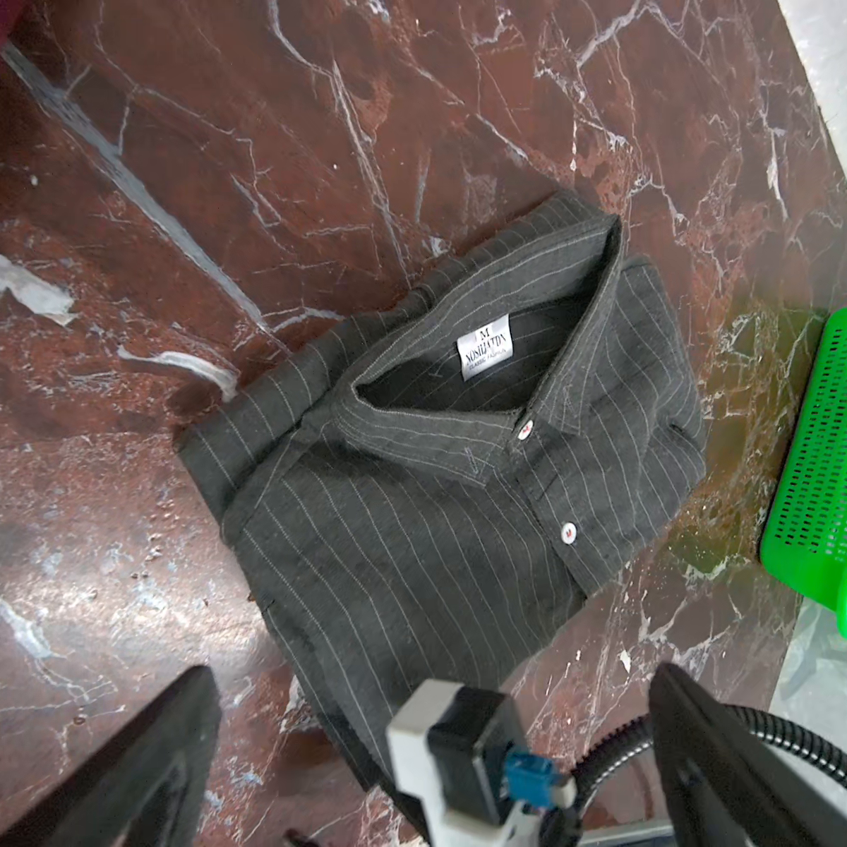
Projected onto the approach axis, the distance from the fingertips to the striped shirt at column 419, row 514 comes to 133 mm.
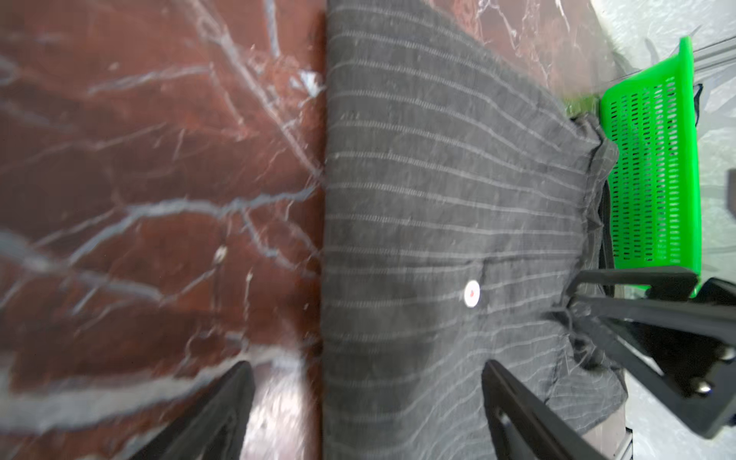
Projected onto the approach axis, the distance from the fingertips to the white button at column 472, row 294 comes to 39 mm.
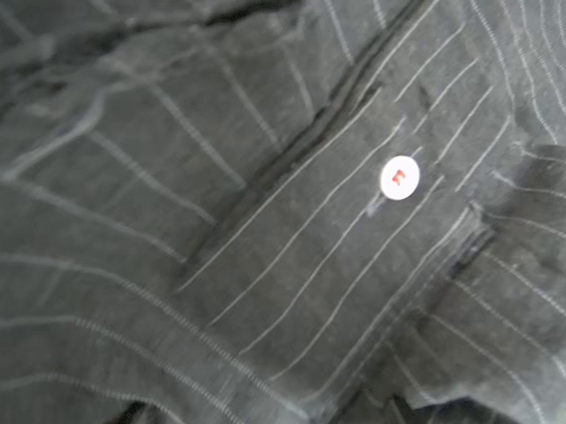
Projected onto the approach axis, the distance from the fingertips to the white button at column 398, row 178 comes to 38 mm.
